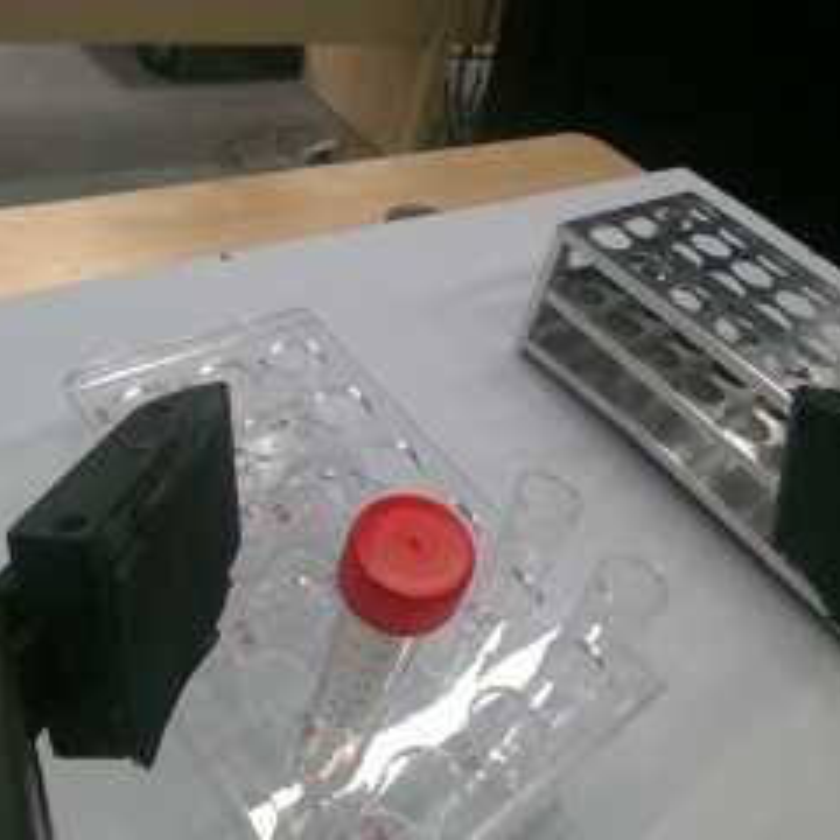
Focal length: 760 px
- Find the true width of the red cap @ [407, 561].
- 2.0 cm
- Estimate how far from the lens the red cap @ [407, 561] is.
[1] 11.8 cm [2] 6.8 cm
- [1] 11.8 cm
